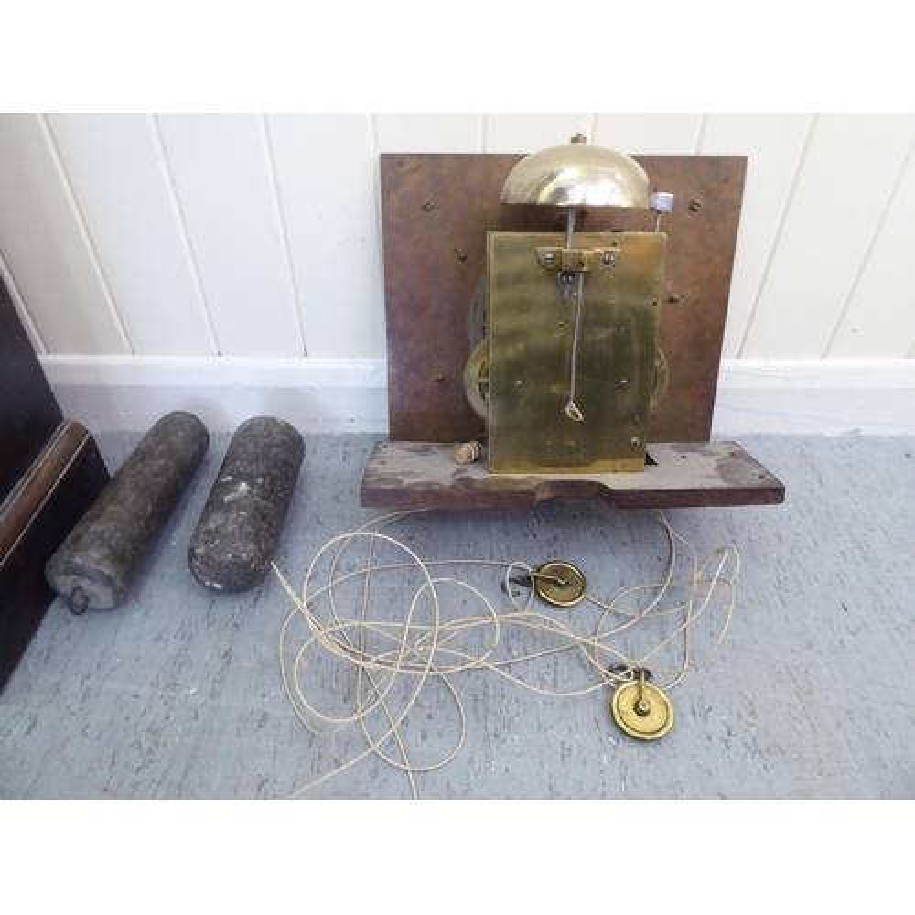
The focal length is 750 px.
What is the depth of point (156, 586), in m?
0.64
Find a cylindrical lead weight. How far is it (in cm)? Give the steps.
Pixel: (129, 515)
Edges: (70, 606), (194, 416)
Apparent size = √((194 − 70)² + (606 − 416)²) = 227 px
Physical size ≈ 19.3 cm
Depth = focal length × physical size / apparent size = 750 × 19.3 / 227 = 63.8 cm
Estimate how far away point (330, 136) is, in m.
0.66
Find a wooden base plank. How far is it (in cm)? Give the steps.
Pixel: (511, 493)
Edges: (365, 482), (778, 482)
Apparent size = 778 − 365 = 413 px
Physical size ≈ 34.5 cm
Depth = focal length × physical size / apparent size = 750 × 34.5 / 413 = 62.7 cm
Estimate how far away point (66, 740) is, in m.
0.53
